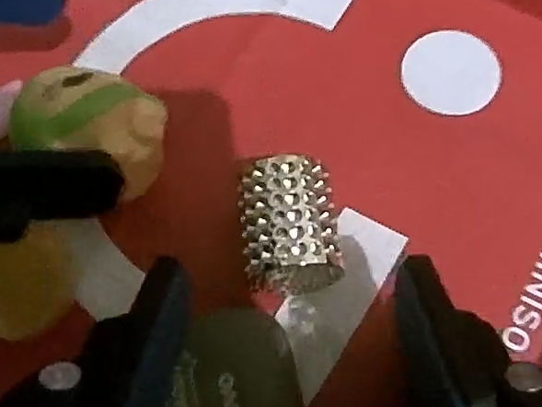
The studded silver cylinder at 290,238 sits 13 centimeters from the camera.
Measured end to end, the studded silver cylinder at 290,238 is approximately 4 centimeters.
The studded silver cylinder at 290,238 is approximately 2 centimeters in width.
